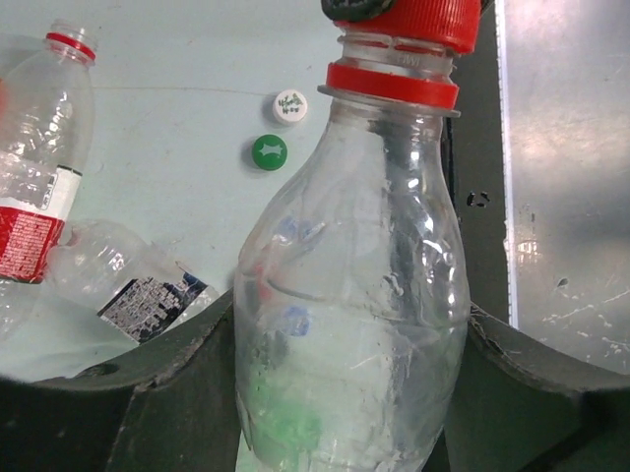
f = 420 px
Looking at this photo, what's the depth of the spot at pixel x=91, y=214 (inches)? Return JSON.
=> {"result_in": 13.9}
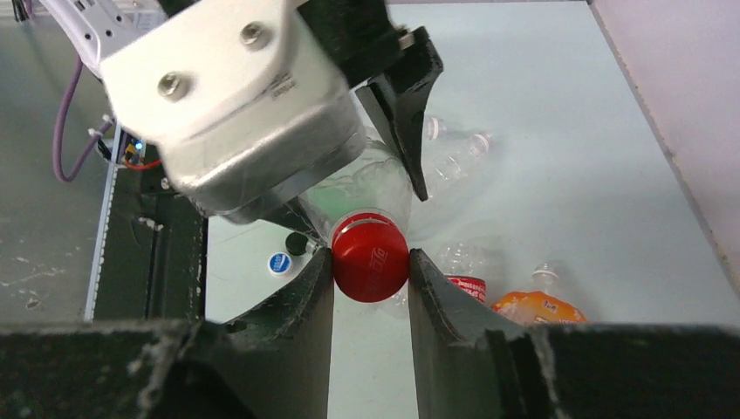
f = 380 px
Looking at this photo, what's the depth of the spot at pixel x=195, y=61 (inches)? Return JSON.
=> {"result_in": 3.0}
